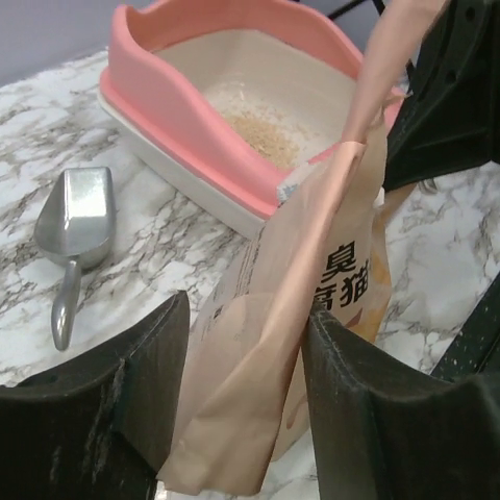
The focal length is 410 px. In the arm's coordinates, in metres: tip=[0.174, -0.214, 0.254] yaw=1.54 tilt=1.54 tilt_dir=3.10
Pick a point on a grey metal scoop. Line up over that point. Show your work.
Grey metal scoop: at (74, 233)
Spot straight below the gripper: (232, 455)
Error right in the picture: about -0.181 m
Error up in the picture: about 0.215 m
Picture right, in the arm's axes = (cos(yaw), sin(yaw)) = (cos(1.54), sin(1.54)) = (0.031, 1.000)
Picture up, in the arm's axes = (-sin(yaw), cos(yaw)) = (-1.000, 0.031)
Move = error right * picture right + error up * picture up = -0.181 * (0.031, 1.000) + 0.215 * (-1.000, 0.031) = (-0.221, -0.174) m
Target = tip + move = (0.174, -0.214) + (-0.221, -0.174) = (-0.047, -0.388) m
Length of the move = sqrt((-0.221)^2 + (-0.174)^2) = 0.281 m
Already lined up (within 0.02 m)? 0.281 >= 0.02, so no
